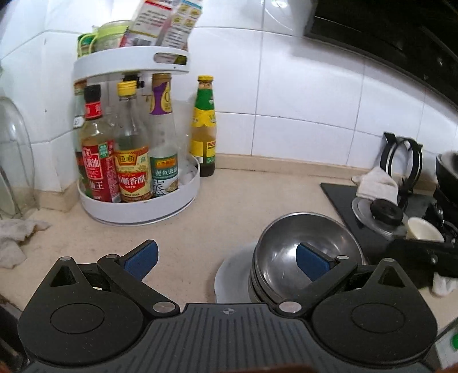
Query: Going by the picture, should the white two-tier condiment rack @ (138,213) be shifted left or right to make it less off-centre?
Result: right
Query: Consider two statements: the green-labelled bottle @ (203,126) is to the right of the black stove @ (344,205), and the green-labelled bottle @ (203,126) is to the left of the black stove @ (344,205). Which statement holds, the second claim or the first claim?
Result: the second claim
Query: From the camera's view, which side of the black stove @ (344,205) should I push, left or right, to slide it away from the green-labelled bottle @ (203,126)?
Result: left
